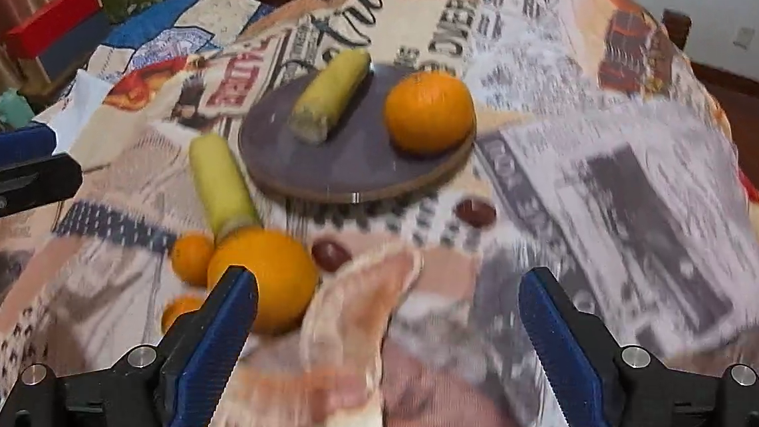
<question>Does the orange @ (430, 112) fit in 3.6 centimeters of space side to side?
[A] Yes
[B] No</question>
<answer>[B] No</answer>
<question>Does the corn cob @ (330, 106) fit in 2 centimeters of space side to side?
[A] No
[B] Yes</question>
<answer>[A] No</answer>
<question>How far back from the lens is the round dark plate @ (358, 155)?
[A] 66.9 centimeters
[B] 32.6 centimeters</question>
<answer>[B] 32.6 centimeters</answer>
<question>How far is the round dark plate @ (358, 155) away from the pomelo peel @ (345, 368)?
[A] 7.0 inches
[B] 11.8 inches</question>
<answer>[A] 7.0 inches</answer>
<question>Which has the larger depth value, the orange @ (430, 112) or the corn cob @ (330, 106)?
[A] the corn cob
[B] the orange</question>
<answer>[A] the corn cob</answer>
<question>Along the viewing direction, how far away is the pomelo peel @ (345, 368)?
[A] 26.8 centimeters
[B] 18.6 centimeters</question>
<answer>[B] 18.6 centimeters</answer>
